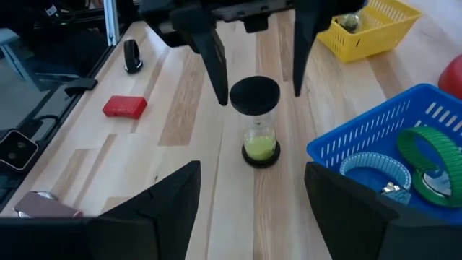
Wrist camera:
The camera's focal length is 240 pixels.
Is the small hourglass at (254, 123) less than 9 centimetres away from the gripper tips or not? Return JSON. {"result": false}
